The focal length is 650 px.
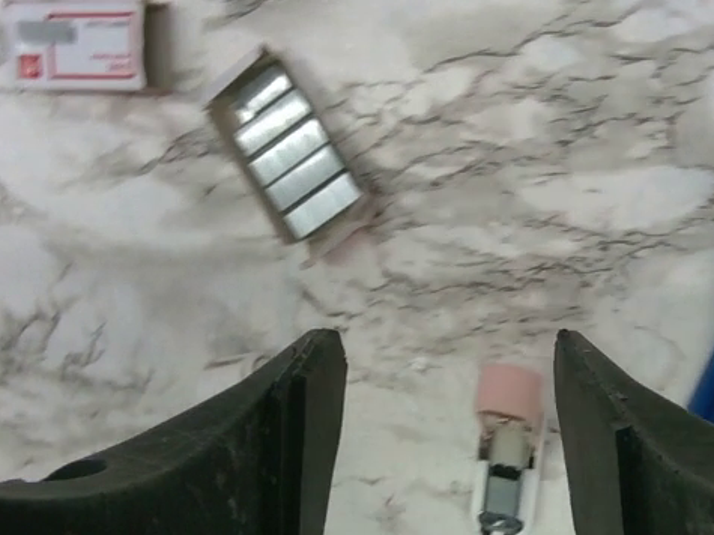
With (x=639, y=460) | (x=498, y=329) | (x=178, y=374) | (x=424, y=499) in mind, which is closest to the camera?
(x=639, y=460)

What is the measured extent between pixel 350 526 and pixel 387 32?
221 mm

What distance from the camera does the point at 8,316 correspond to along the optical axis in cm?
35.4

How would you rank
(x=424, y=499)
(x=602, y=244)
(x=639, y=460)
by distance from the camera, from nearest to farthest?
1. (x=639, y=460)
2. (x=602, y=244)
3. (x=424, y=499)

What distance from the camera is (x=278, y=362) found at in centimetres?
12.5

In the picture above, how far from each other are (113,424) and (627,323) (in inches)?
9.87

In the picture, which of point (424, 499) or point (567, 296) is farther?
point (424, 499)

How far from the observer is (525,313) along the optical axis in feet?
0.866

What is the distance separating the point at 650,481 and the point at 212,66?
270 mm

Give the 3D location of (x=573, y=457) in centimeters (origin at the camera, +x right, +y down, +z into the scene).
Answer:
(4.1, 3.6, 11.8)

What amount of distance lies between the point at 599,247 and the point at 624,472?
0.611ft

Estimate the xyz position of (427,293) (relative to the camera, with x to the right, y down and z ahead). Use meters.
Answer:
(0.031, 0.011, 0.277)

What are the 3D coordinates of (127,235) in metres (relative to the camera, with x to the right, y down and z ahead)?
(-0.104, -0.015, 0.323)

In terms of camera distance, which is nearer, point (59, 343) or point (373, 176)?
point (373, 176)

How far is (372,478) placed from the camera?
301mm

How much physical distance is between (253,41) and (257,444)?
228 mm

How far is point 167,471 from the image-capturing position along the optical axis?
7.6cm

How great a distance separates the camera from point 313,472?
12.3 centimetres

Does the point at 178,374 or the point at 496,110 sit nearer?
the point at 496,110

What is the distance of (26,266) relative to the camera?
1.133ft

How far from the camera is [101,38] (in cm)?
29.2

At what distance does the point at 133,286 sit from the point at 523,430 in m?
0.193

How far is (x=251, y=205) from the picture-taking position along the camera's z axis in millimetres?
299
